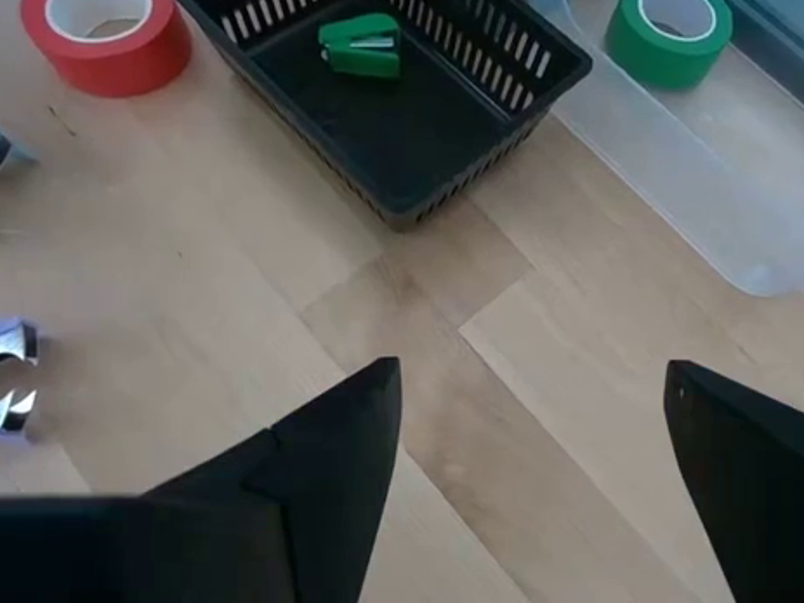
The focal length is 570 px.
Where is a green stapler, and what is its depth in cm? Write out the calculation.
Location: (360, 47)
Endpoints: (320, 46), (396, 46)
Span in pixels = 396 - 320 = 76 px
True span: about 3.6 cm
Depth = focal length * true span / span in pixels = 570 * 3.6 / 76 = 27.0 cm
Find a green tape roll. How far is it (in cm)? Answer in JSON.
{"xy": [667, 19], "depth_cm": 30.3}
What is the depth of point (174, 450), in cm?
20.9
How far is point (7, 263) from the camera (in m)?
0.228
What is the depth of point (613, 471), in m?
0.228
